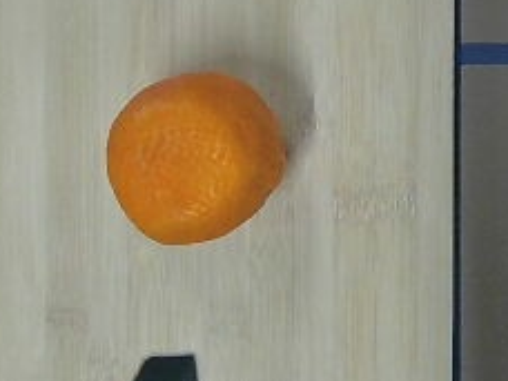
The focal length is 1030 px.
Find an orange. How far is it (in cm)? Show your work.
Pixel: (199, 157)
Edges: (117, 195), (277, 116)
Size in pixels = sqrt((277 - 117)**2 + (195 - 116)**2) = 178 px
Actual size ~ 7.4 cm
Depth = focal length * actual size / size in pixels = 1030 * 7.4 / 178 = 42.8 cm
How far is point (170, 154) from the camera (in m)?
0.420
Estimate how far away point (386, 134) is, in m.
0.476
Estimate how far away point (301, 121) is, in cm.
47.5
